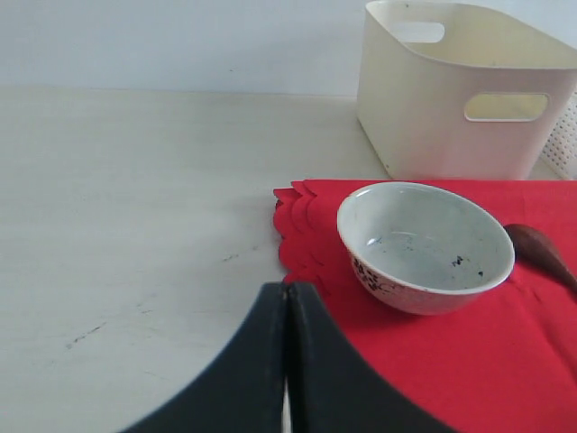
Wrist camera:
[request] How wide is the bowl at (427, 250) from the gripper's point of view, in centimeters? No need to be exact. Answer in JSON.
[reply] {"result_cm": 11}
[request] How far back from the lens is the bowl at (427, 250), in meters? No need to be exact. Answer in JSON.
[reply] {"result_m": 0.35}
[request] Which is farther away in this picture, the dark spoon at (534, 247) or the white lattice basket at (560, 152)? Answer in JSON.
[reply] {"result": "white lattice basket"}
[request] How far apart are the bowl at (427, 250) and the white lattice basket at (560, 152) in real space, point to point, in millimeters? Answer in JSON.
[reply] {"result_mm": 266}
